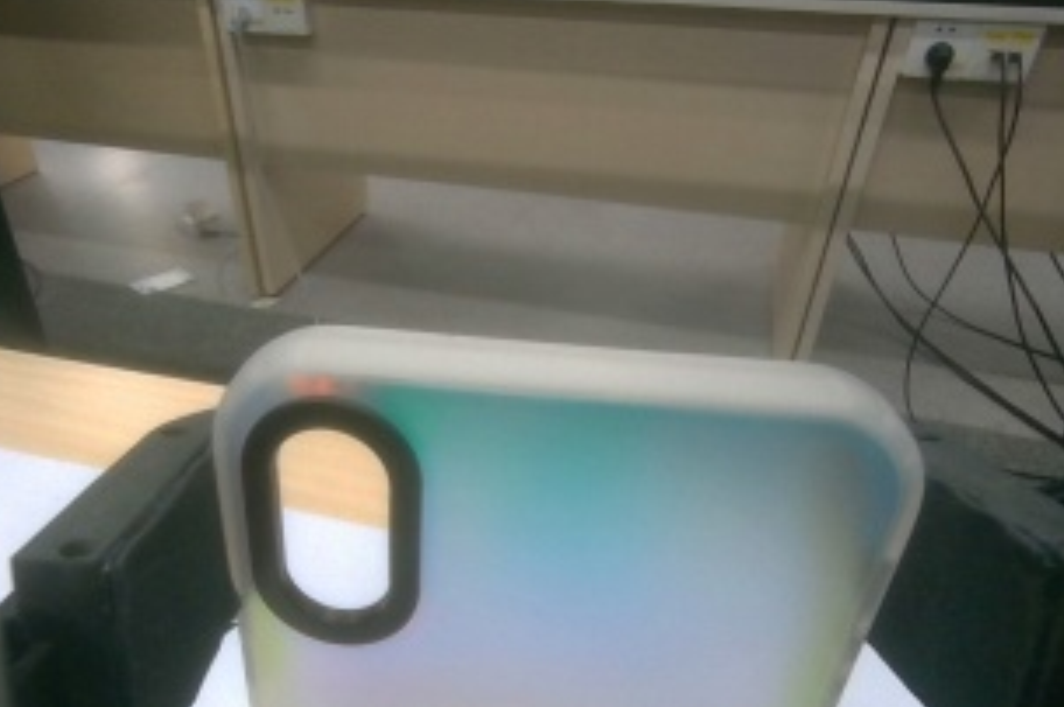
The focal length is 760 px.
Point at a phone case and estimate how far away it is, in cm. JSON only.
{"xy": [652, 505], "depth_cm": 7.4}
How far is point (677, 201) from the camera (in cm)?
145.9
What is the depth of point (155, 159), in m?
2.549
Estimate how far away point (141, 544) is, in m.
0.071
